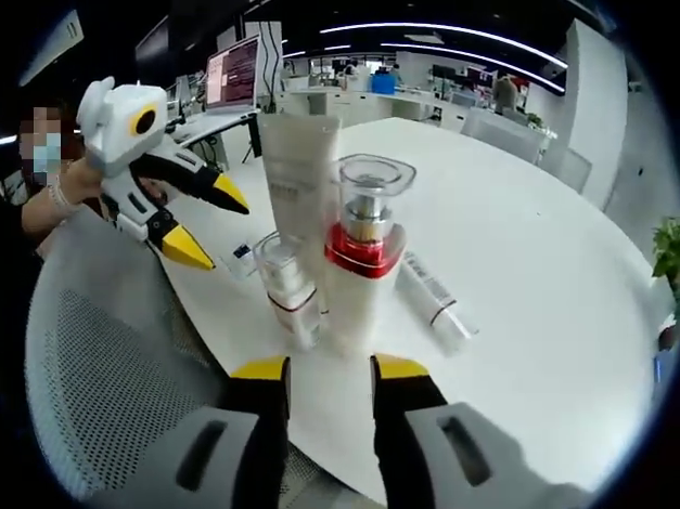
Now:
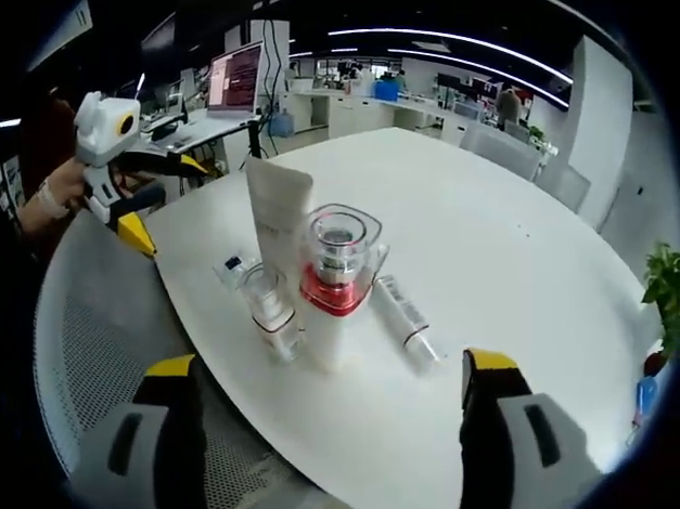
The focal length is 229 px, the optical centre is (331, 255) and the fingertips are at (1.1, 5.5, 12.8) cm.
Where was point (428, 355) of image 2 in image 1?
[457, 333]
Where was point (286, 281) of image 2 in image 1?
[307, 249]
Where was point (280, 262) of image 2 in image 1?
[299, 229]
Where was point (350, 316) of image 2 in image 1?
[385, 279]
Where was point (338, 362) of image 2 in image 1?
[368, 339]
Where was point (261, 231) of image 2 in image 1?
[277, 195]
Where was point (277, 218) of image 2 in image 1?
[296, 174]
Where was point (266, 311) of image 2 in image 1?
[285, 283]
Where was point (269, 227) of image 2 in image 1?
[286, 188]
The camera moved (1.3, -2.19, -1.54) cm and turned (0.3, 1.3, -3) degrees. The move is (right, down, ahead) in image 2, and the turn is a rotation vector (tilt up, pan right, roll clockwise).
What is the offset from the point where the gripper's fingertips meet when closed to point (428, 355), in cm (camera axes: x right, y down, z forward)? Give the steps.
Same point in image 1: (457, 333)
Lens distortion: too large to triangulate
Depth by eye ≈ 20.0 cm
Right of the camera ≈ 9.8 cm
Down from the camera ≈ 10.2 cm
Offset = (right, down, depth) - fingertips = (9.8, 10.2, 20.0) - (1.1, 5.5, 12.8) = (8.7, 4.7, 7.2) cm
If I closed now, would that point be between the fingertips? no
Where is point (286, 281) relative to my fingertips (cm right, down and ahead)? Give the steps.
Same point in image 1: (307, 249)
Lens distortion: small
Corrected for the turn = (307, 249) rotated by (-0.3, -1.3, 3) degrees = (302, 249)
Shift in y = 249 - 281 = -32 px
Pixels from centre = 249 - 255 = -6 px
Depth = (focal length × move down - pixels from centre × move ahead) / shift = (229 × (-2.19) - (-6) × (-1.54)) / (-32) = (-501.51 - 9.24) / (-32) = -510.75 / (-32) = 16.0 cm
Right of the camera = (x - centre x) × depth / focal length = (286 - 331) × 16.0 / 229 = -3.1 cm
Down from the camera = (y - centre y) × depth / focal length = (281 - 255) × 16.0 / 229 = 1.8 cm
Offset = (right, down, depth) - fingertips = (-3.1, 1.8, 16.0) - (1.1, 5.5, 12.8) = (-4.2, -3.7, 3.2) cm
If I closed now, would that point be between the fingertips? no
